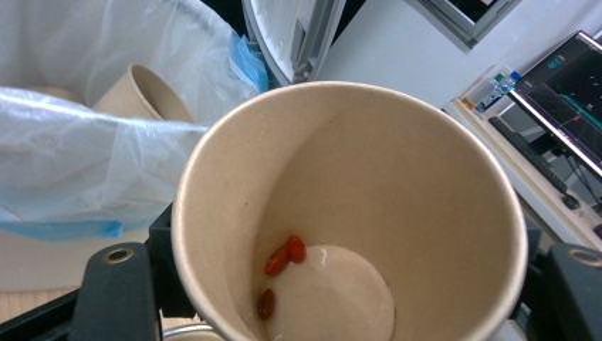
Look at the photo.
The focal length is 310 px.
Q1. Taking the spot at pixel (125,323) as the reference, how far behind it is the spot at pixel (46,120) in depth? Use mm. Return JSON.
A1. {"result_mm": 84}

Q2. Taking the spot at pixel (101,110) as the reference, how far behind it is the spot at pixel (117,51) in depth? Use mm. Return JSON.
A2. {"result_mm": 49}

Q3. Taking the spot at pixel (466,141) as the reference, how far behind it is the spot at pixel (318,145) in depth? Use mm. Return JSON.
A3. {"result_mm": 27}

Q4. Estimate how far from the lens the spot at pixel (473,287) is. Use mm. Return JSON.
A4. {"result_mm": 72}

